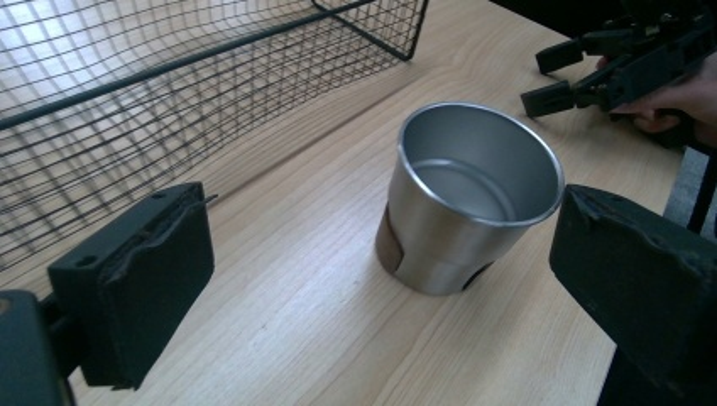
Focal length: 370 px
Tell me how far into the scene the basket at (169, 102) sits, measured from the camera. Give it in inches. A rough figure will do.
11 inches
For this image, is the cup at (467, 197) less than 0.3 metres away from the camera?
yes
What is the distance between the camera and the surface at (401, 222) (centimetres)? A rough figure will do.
18 centimetres
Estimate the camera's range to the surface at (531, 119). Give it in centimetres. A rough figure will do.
34 centimetres
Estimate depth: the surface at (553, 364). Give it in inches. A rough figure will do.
8 inches
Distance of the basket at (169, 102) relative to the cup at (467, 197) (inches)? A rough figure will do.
9 inches
